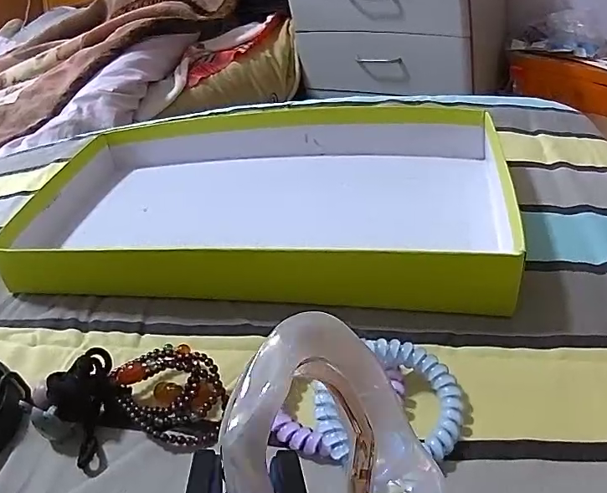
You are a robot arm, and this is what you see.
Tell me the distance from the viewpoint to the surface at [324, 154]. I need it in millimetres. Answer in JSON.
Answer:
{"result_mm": 346}
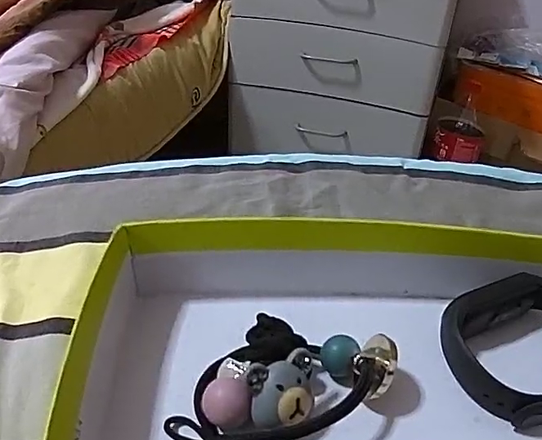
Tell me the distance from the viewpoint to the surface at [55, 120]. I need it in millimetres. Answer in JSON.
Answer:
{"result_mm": 624}
